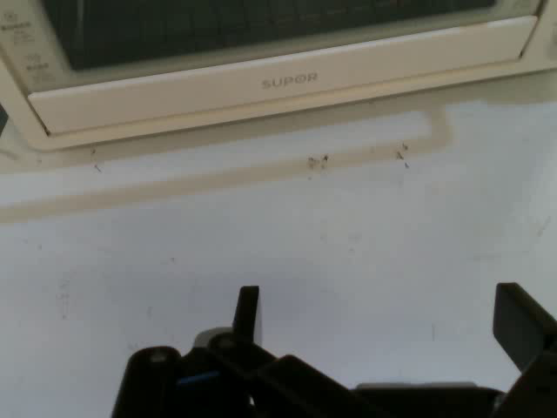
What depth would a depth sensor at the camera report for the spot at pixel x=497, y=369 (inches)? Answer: 13.5
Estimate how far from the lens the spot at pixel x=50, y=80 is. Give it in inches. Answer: 15.4
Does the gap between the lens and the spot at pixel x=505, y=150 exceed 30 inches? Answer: nope
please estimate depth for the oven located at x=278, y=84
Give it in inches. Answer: 16.8
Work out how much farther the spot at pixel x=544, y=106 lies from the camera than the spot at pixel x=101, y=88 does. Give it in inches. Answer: 2.7
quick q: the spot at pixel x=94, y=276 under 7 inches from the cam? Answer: nope
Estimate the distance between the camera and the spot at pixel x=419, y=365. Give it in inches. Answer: 13.7
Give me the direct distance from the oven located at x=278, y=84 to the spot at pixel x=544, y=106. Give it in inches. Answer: 9.4
